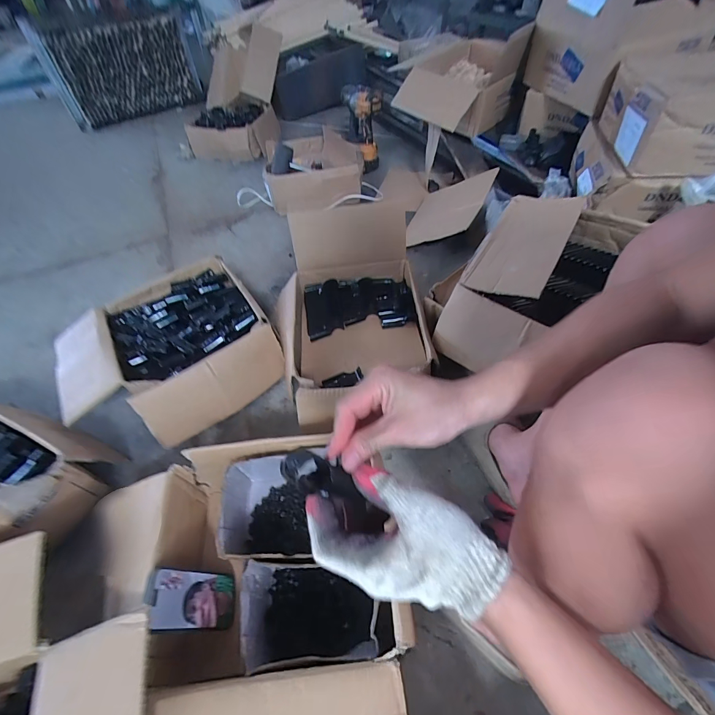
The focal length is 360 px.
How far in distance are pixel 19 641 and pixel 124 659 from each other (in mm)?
150

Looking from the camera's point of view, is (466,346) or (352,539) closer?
(352,539)

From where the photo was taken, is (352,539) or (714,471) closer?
(714,471)

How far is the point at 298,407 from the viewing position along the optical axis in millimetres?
655

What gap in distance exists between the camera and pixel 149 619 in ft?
1.40

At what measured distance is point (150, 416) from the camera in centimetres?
68.9

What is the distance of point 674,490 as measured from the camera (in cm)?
20.7

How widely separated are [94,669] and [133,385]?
0.44m

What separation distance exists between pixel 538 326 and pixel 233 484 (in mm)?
576

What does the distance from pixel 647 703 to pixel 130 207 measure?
180.3 cm

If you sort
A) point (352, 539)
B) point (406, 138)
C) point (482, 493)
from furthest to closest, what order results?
point (406, 138)
point (482, 493)
point (352, 539)

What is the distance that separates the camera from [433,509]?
0.876 ft

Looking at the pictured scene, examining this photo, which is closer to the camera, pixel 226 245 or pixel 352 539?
pixel 352 539

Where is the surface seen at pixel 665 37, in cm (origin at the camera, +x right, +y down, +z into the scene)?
(71.7, -74.5, 83.5)

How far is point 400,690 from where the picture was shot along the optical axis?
0.39 m

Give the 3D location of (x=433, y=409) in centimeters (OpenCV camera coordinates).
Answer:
(6.4, 4.4, 30.0)

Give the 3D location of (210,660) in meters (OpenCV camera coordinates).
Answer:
(-0.207, 0.424, 0.503)

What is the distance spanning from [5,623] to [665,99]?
1.26m

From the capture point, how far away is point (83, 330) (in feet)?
2.63

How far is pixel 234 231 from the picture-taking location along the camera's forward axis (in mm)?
1300

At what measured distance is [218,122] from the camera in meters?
1.69

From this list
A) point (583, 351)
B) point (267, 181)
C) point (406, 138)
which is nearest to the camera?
point (583, 351)

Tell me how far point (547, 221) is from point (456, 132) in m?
0.65
